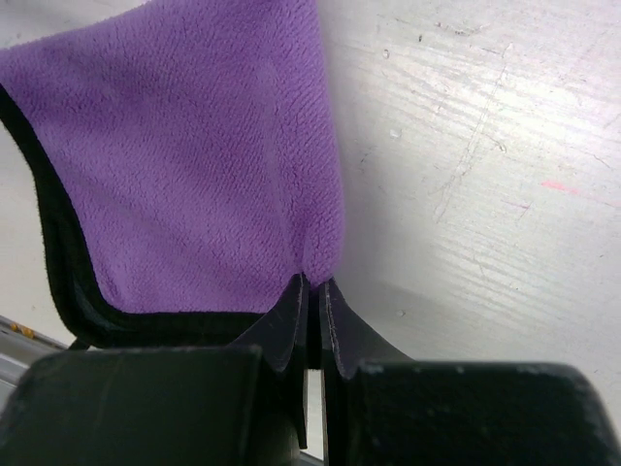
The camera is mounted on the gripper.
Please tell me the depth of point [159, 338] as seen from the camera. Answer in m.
0.179 m
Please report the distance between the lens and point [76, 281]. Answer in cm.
18.4 cm
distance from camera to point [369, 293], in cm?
17.6 cm
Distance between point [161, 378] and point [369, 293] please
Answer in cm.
14.9 cm
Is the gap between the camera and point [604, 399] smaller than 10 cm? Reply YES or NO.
NO
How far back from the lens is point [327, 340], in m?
0.086 m
